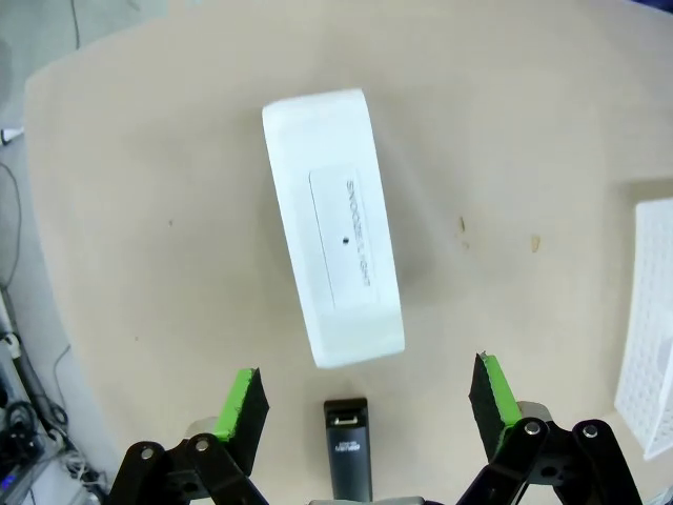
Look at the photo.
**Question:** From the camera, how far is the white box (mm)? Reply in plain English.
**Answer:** It's about 166 mm away.

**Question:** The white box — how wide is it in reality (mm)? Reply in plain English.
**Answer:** About 46 mm.

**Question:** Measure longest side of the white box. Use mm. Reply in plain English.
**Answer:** Estimated 129 mm.

